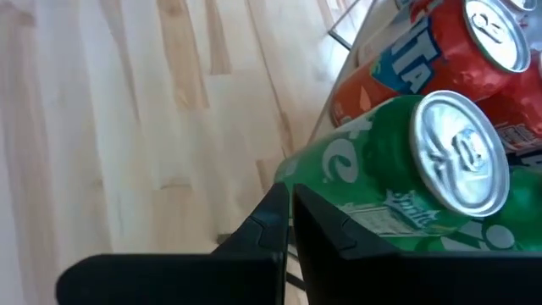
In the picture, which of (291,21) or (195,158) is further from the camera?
(291,21)

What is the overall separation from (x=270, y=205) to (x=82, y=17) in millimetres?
381

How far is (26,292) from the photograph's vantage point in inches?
9.63

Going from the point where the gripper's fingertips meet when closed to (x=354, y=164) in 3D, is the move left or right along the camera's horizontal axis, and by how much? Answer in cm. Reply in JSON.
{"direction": "right", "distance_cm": 3.0}

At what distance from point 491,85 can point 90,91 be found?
368 millimetres

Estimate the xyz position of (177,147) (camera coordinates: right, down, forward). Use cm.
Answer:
(-11.1, -0.3, 33.3)

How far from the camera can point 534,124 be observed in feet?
0.56

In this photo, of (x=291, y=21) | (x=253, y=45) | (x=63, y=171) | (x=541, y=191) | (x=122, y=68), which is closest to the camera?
(x=541, y=191)

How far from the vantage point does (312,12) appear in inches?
19.43

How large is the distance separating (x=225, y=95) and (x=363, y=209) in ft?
0.95

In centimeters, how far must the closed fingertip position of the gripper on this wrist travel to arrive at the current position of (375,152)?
4.1

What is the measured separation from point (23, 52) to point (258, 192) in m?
0.31

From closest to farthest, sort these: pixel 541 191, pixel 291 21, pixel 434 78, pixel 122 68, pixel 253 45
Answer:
1. pixel 541 191
2. pixel 434 78
3. pixel 122 68
4. pixel 253 45
5. pixel 291 21

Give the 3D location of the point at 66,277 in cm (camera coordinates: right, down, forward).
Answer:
(-2.8, 1.7, 3.7)

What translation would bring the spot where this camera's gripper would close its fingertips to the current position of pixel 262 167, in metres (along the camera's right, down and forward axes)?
(-0.020, 0.004, 0.261)

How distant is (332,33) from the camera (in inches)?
19.67

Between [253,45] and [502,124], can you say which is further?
[253,45]

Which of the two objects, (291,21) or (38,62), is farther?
(291,21)

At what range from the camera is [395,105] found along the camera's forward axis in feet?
0.40

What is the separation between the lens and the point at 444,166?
0.11 metres

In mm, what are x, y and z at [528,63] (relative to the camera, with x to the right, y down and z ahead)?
(149, -50, 157)

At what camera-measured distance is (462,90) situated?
15.9cm

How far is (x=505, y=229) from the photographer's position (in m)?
0.13

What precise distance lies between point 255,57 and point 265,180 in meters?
0.19

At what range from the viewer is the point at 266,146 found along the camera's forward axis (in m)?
0.38

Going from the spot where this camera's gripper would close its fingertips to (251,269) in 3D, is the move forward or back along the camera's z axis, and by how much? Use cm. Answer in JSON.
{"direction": "back", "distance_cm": 7.3}

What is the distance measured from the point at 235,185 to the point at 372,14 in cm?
26.5
